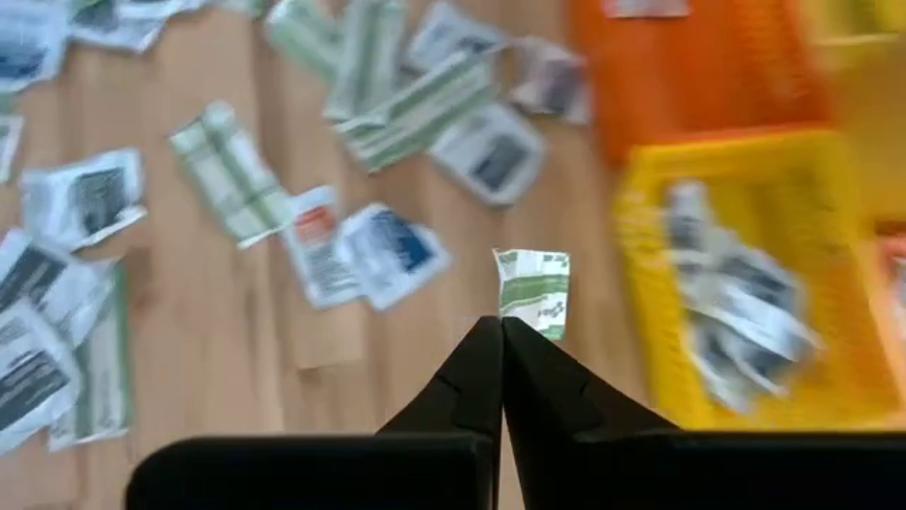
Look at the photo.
**Question:** teleop here, will the green-striped packet at (x=244, y=193) fit between the pads at 1.7 centimetres open?
[A] Yes [B] No
**Answer:** B

**Question:** Report the longest visible dimension of the green-striped packet at (x=244, y=193).
[A] 7.5 centimetres [B] 13.7 centimetres [C] 4.2 centimetres
**Answer:** A

**Question:** Estimate depth: the green-striped packet at (x=244, y=193).
[A] 11.2 centimetres [B] 24.1 centimetres
**Answer:** B

**Question:** In this picture, how far from the camera is the yellow basket at (x=779, y=177)?
[A] 16.5 centimetres [B] 26.1 centimetres [C] 6.7 centimetres [D] 10.5 centimetres
**Answer:** B

**Question:** How far back from the lens is the pale green-striped sachet at (x=455, y=89)?
[A] 126.6 centimetres [B] 75.2 centimetres [C] 26.6 centimetres [D] 44.7 centimetres
**Answer:** C

